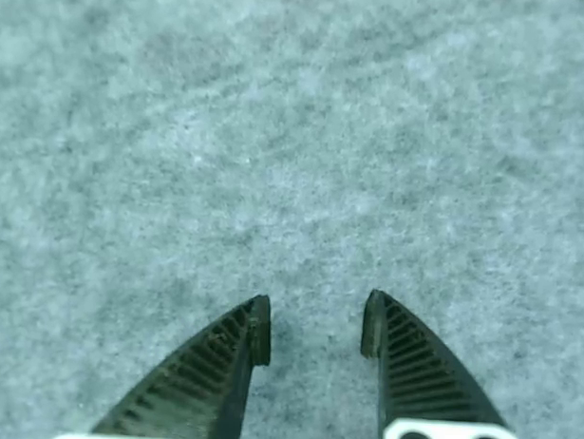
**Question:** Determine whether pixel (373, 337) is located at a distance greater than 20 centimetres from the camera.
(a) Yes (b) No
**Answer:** b

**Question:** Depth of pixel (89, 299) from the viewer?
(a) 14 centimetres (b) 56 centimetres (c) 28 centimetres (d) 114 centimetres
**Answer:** a

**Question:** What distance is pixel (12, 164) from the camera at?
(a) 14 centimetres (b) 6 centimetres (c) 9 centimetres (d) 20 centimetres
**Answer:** a

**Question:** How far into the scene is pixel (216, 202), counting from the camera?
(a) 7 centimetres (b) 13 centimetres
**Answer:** b

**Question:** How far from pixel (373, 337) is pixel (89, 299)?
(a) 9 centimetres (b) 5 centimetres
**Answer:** a

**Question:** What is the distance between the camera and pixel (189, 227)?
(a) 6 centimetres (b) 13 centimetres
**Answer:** b

